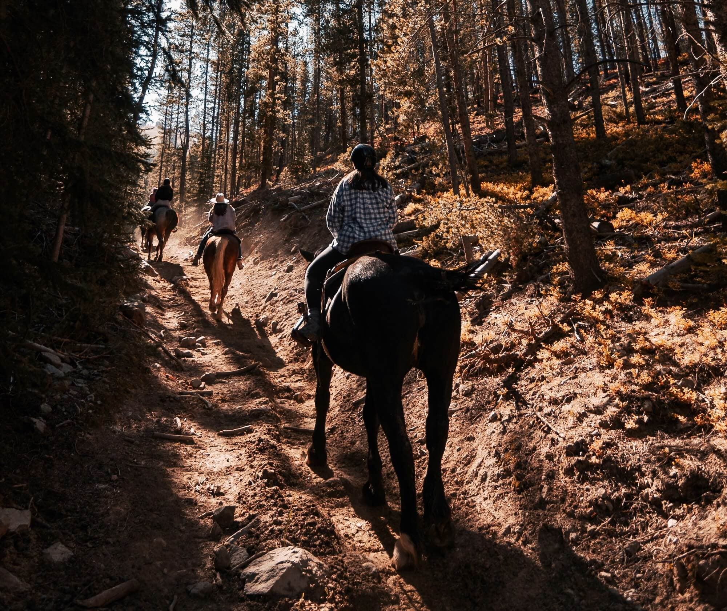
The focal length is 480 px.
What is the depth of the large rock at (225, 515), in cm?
402.0
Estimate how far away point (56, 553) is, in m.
3.254
